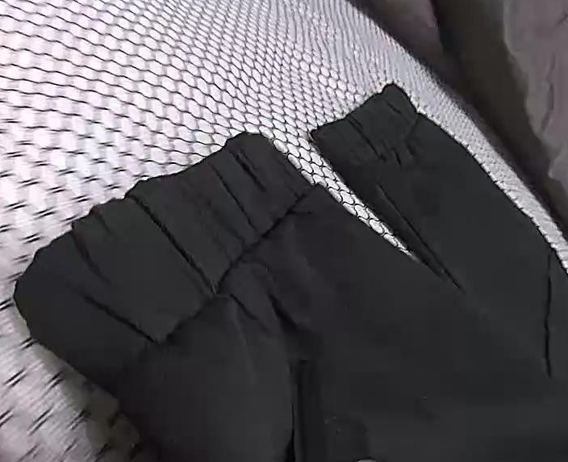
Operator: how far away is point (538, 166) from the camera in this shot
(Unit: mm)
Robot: ~470 mm
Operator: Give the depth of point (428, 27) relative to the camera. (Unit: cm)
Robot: ~48.3 cm
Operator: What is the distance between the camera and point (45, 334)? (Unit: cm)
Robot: ~11.0 cm
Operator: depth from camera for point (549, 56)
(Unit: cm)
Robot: ~43.3 cm
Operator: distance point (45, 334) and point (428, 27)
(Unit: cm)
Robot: ~49.2 cm
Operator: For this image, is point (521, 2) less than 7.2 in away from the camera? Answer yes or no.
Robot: no
